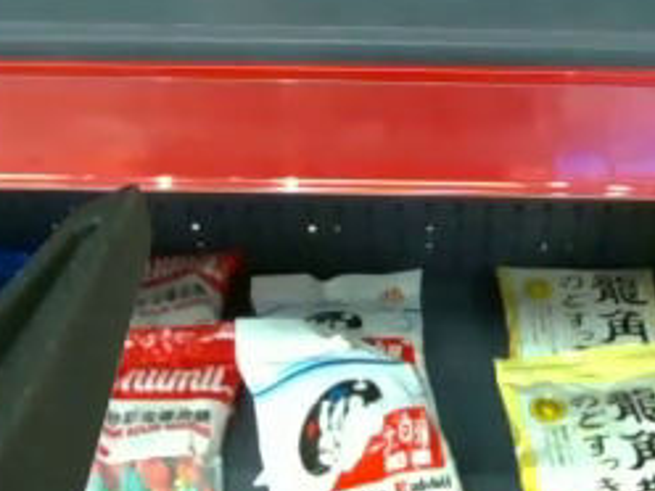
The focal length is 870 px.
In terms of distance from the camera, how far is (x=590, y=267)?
0.691m

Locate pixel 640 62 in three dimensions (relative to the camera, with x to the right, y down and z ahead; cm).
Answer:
(9.2, -5.4, 24.8)

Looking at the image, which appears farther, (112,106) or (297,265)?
(297,265)

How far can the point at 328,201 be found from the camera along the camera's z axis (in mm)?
670

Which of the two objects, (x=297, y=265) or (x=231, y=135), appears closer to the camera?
(x=231, y=135)

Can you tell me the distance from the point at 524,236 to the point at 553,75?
443 mm

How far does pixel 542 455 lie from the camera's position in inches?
22.28

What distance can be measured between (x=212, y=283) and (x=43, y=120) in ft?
1.402

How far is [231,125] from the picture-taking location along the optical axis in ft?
0.856

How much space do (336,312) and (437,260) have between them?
4.00 inches

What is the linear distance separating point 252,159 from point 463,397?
40.2 centimetres

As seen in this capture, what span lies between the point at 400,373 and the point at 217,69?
349mm

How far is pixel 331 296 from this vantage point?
672 mm

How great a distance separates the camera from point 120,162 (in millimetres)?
268

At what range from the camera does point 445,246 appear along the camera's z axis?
2.267 ft

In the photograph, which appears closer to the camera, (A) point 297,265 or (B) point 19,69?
(B) point 19,69

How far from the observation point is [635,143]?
250 mm

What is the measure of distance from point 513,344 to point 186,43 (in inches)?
17.30

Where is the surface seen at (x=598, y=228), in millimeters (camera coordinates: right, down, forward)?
(214, -13, 663)

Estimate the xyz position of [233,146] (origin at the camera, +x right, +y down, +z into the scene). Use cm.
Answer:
(-2.7, -2.9, 26.3)

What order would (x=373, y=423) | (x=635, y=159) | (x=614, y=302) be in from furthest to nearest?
(x=614, y=302), (x=373, y=423), (x=635, y=159)

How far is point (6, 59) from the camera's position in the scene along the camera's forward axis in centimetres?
26.9

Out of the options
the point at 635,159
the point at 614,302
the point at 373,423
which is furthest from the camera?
the point at 614,302
